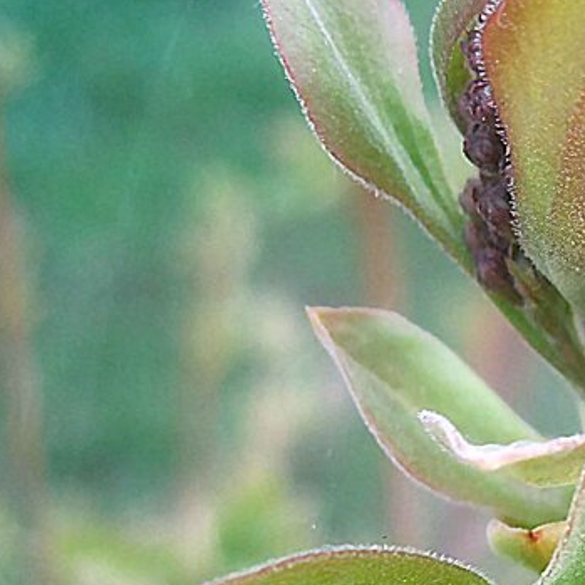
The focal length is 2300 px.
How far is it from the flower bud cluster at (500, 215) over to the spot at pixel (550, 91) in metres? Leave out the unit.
0.014
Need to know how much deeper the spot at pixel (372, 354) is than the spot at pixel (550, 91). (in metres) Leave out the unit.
0.028
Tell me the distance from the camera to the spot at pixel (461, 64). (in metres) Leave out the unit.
0.155
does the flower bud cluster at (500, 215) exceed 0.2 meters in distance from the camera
no
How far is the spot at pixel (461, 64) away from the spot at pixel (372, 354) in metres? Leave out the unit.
0.025
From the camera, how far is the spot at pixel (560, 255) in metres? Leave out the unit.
0.151
